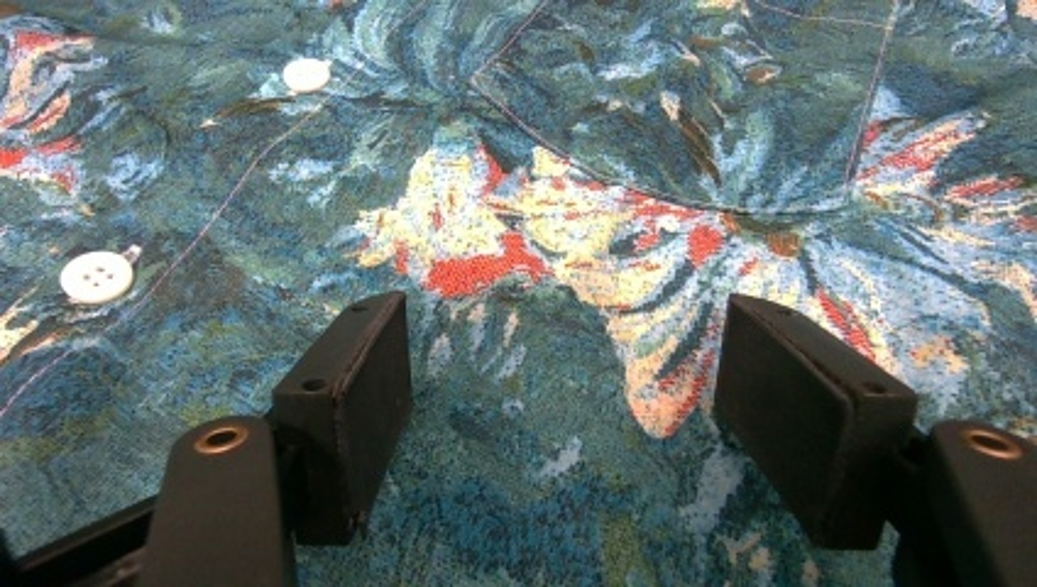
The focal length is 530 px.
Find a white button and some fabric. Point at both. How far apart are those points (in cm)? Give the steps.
White button: pixel (99, 272), depth: about 12.2 cm
Fabric: pixel (573, 165), depth: about 13.5 cm
Difference in the image plane: about 11.4 cm
Depth difference = 13.5 - 12.2 = 1.3 cm
Distance = sqrt(difference in the image plane^2 + depth difference^2) = sqrt(11.4^2 + 1.3^2) = 11.5 cm
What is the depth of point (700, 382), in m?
0.106
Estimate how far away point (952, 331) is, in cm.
10.3
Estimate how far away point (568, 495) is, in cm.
9.7
